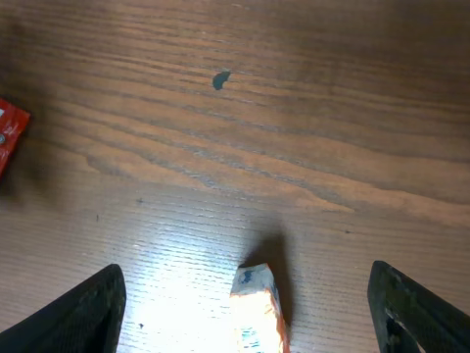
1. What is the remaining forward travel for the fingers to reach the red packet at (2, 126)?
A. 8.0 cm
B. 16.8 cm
B
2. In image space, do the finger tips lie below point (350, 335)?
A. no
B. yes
A
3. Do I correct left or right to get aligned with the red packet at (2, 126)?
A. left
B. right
A
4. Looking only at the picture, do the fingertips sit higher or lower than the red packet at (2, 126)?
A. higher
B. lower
B
